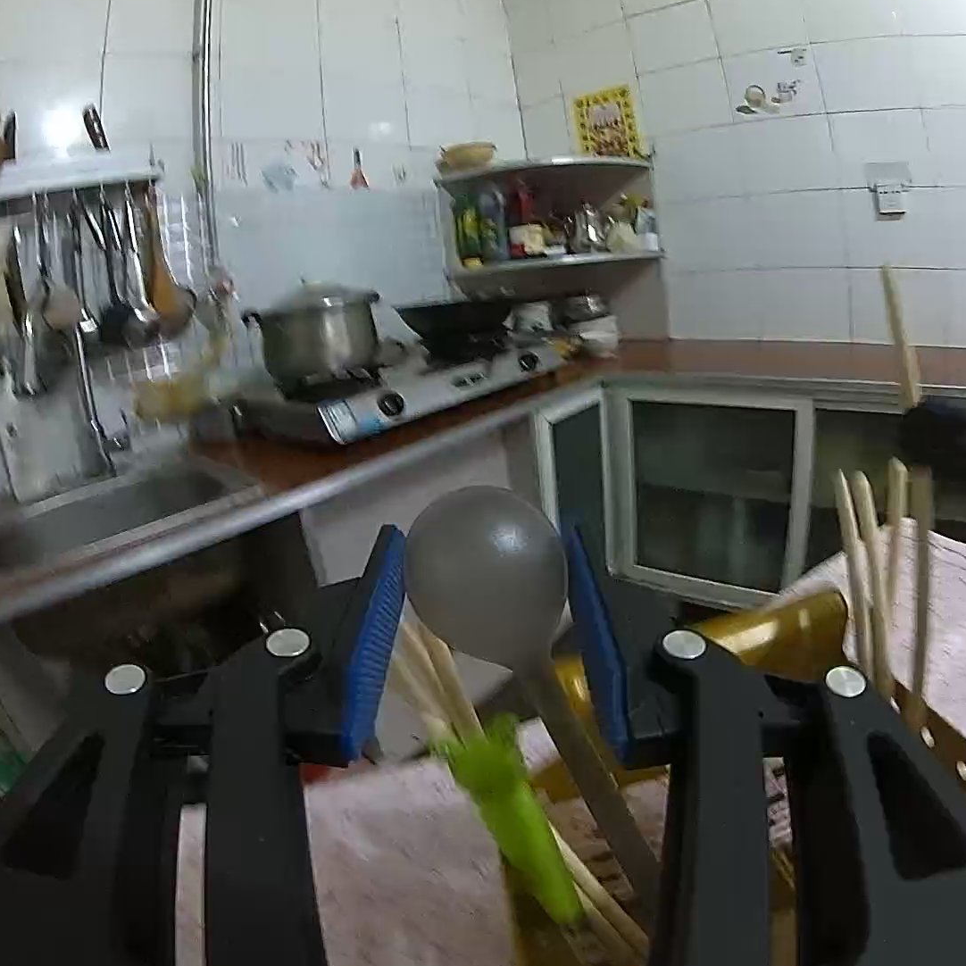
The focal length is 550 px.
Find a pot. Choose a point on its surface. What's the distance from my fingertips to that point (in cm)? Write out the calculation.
Where the fingertips would meet: pixel (482, 550), depth: about 13.1 cm
Pot: pixel (317, 329), depth: about 102.5 cm
Forward = object depth - fingertip depth = 102.5 - 13.1 = 89.4 cm
Right of the fingertips: about -32.0 cm
Down from the fingertips: about -18.2 cm
Straight-line distance = sqrt(forward^2 + right^2 + down^2) = sqrt(89.4^2 + (-32.0)^2 + (-18.2)^2) = 96.7 cm
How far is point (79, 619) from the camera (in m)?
0.600
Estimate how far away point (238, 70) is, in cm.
117.6
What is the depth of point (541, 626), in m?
0.114
